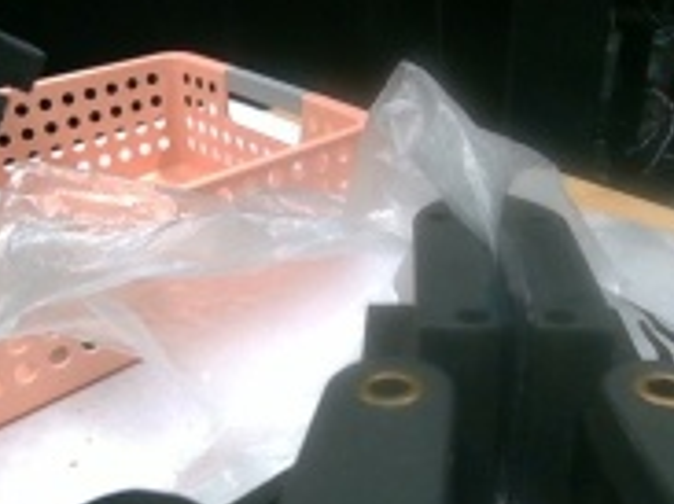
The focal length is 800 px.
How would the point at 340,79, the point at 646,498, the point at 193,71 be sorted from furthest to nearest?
the point at 340,79, the point at 193,71, the point at 646,498

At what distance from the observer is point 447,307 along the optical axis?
0.084 meters

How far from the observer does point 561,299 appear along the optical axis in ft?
0.270

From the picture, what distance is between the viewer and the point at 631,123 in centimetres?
188.5

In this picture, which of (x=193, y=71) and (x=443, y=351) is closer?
(x=443, y=351)

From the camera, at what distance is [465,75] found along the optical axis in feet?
5.095

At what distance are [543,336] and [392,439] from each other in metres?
0.021

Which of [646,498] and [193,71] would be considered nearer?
[646,498]

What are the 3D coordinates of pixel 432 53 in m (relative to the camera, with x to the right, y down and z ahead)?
(0.189, -0.386, 1.539)

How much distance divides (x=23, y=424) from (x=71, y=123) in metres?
0.256

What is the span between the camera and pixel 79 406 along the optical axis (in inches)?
14.31

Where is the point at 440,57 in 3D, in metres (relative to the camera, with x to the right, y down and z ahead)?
(0.205, -0.383, 1.554)

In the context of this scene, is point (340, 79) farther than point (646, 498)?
Yes

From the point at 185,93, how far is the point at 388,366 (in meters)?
0.517

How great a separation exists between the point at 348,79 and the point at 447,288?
1.451 m

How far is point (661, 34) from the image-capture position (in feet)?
6.001

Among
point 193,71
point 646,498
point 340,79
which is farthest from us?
point 340,79

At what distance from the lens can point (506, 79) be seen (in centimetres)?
149.1

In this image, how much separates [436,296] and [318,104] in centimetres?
38.1

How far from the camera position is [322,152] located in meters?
0.415

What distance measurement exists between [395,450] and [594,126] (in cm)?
175.0

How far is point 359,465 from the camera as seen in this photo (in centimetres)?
6.3

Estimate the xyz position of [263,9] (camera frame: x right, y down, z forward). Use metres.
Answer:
(-0.138, -0.470, 1.562)
